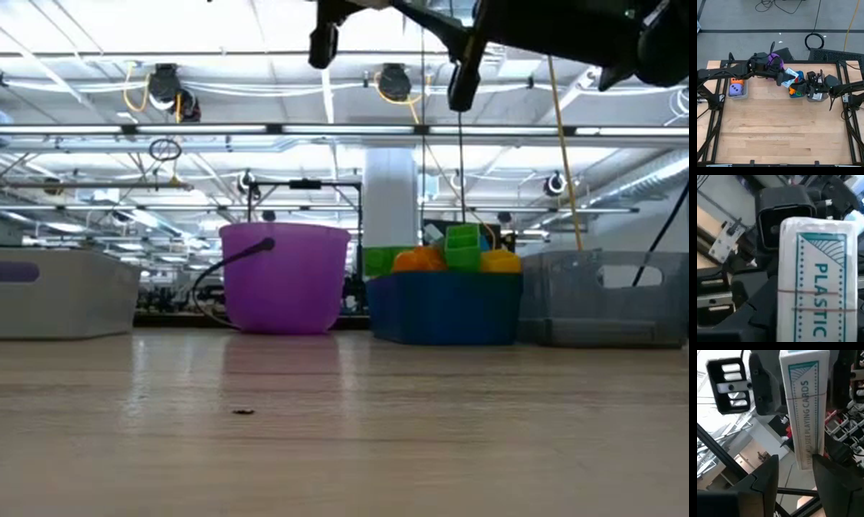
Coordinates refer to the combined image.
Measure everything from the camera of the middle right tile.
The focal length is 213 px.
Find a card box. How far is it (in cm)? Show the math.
Location: (818, 285)
Endpoints: (777, 288), (857, 288)
Apparent span = 857 - 777 = 80 px
True span ≈ 2.4 cm
Depth = focal length × true span / apparent span = 213 × 2.4 / 80 = 6.4 cm
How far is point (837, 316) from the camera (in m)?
0.061
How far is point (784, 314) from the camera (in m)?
0.061
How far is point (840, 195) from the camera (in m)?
0.243
